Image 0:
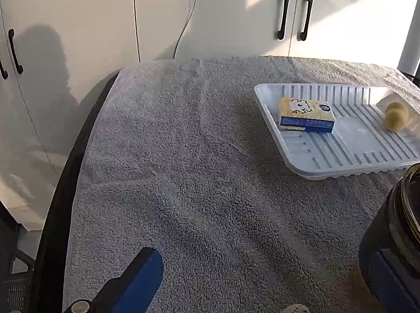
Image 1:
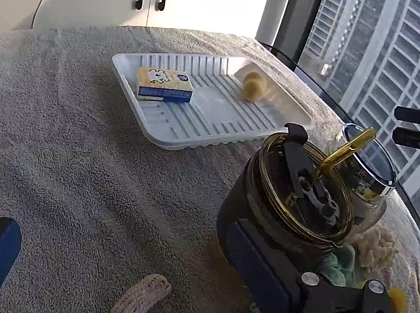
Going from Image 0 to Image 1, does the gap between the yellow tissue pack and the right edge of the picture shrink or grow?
grow
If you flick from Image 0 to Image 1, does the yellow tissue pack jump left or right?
left
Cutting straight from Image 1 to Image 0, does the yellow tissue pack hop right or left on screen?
right
